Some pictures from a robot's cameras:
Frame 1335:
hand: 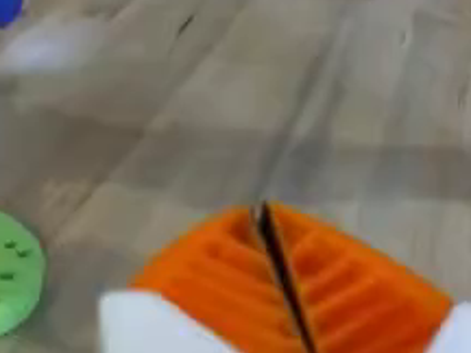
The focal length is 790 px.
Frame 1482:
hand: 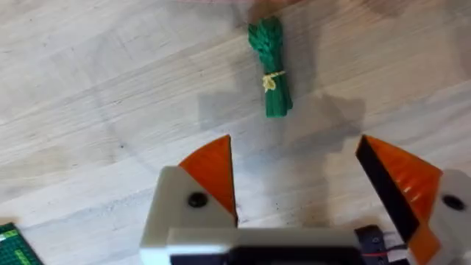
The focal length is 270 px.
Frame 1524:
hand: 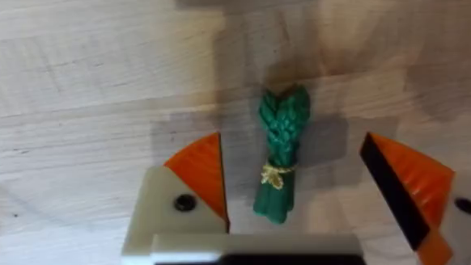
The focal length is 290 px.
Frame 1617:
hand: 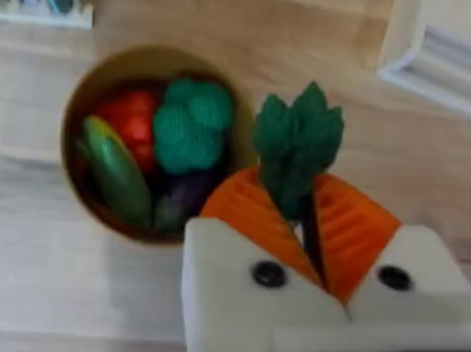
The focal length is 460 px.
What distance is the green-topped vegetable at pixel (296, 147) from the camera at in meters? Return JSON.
{"result_m": 0.196}

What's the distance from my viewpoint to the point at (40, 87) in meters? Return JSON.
{"result_m": 0.378}

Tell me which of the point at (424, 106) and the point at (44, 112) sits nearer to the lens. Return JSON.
{"result": "point at (44, 112)"}

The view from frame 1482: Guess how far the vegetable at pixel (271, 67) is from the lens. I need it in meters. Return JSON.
{"result_m": 0.267}

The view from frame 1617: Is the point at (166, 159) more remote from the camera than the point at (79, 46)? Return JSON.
{"result": false}

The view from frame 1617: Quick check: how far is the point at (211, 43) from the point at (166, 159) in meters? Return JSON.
{"result_m": 0.154}

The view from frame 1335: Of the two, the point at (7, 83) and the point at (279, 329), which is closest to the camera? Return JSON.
{"result": "point at (279, 329)"}

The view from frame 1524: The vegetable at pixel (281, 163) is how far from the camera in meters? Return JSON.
{"result_m": 0.201}

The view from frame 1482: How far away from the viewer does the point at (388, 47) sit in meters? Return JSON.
{"result_m": 0.278}

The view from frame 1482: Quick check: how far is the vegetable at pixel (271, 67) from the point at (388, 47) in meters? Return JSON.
{"result_m": 0.125}

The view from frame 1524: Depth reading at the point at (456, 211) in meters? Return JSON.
{"result_m": 0.127}

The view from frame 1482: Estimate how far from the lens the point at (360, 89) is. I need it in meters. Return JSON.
{"result_m": 0.293}

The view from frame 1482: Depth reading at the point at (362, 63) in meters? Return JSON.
{"result_m": 0.284}

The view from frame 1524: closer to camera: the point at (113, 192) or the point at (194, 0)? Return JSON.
{"result": "point at (194, 0)"}

